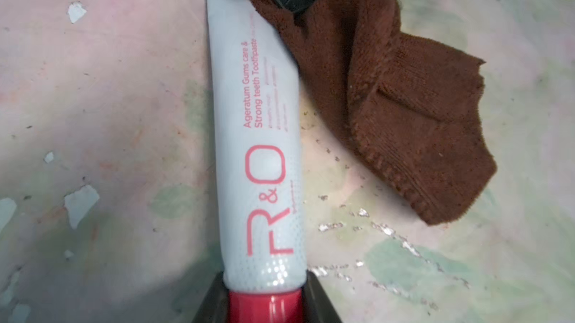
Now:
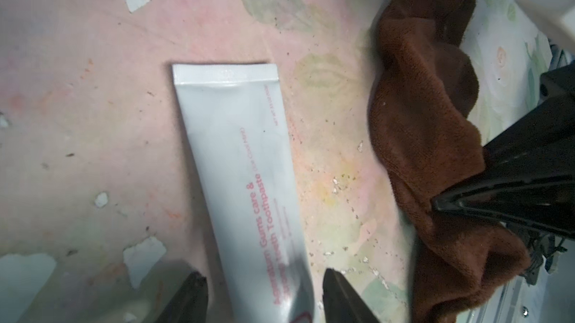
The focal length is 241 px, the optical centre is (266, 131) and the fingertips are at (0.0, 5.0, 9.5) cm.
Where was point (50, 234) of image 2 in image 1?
[14, 183]
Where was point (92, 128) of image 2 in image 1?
[44, 107]
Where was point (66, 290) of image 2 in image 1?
[22, 226]
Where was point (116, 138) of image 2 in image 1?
[61, 111]
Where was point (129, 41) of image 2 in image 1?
[71, 42]
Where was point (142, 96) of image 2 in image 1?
[80, 77]
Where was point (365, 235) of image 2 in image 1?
[357, 181]
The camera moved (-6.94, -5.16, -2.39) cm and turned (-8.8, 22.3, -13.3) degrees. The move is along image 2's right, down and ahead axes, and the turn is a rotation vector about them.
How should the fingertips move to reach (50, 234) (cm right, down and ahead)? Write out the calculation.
In image 1: (14, 183)
Lens distortion: small
Corrected for the turn = (14, 183) rotated by (8.8, -22.3, 13.3) degrees = (-353, 45)
Disparity in x = -353 - 50 = -403 px
Pixels from centre = -353 - 266 = -619 px
Depth = (focal length * move right - pixels from centre * move ahead) / disparity = (241 * (-6.94) - (-619) * (-2.39)) / (-403) = (-1672.54 - 1479.41) / (-403) = -3151.95 / (-403) = 7.8 cm
Right of the camera ≈ -7.0 cm
Down from the camera ≈ 3.1 cm
From the fingertips = (right, down, depth) - fingertips = (-7.0, 3.1, 7.8) - (0.0, 5.0, 9.5) = (-7.0, -1.9, -1.7) cm
Between the fingers? no
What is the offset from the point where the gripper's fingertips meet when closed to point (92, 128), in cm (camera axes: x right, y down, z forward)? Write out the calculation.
In image 1: (44, 107)
Lens distortion: small
Corrected for the turn = (44, 107) rotated by (8.8, -22.3, 13.3) degrees = (-249, -76)
Disparity in x = -249 - 92 = -341 px
Pixels from centre = -249 - 266 = -515 px
Depth = (focal length * move right - pixels from centre * move ahead) / disparity = (241 * (-6.94) - (-515) * (-2.39)) / (-341) = (-1672.54 - 1230.85) / (-341) = -2903.39 / (-341) = 8.5 cm
Right of the camera = (x - centre x) * depth / focal length = (92 - 266) * 8.5 / 241 = -6.1 cm
Down from the camera = (y - centre y) * depth / focal length = (128 - 131) * 8.5 / 241 = -0.1 cm
From the fingertips = (right, down, depth) - fingertips = (-6.1, -0.1, 8.5) - (0.0, 5.0, 9.5) = (-6.1, -5.1, -1.0) cm
Between the fingers? no
